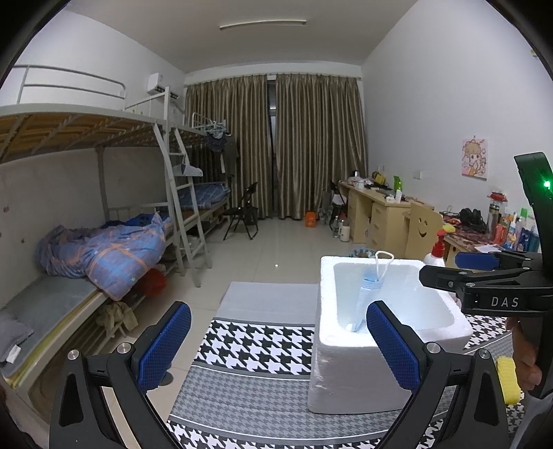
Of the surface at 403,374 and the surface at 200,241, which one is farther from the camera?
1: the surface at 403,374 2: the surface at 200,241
2
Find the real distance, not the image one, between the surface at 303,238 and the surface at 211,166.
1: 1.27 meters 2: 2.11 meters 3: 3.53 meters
2
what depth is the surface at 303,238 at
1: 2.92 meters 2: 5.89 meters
1
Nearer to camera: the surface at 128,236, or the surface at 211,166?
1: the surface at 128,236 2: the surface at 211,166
1
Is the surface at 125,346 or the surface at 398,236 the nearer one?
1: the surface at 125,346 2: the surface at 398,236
1
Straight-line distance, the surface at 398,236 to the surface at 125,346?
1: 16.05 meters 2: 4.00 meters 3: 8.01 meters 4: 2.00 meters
4
